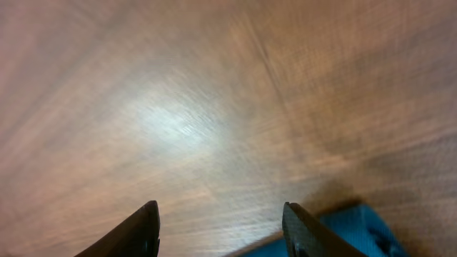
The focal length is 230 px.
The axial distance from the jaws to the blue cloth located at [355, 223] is 2.4 centimetres.
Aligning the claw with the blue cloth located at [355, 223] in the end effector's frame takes 7.3 centimetres to the right and 3.2 centimetres down.
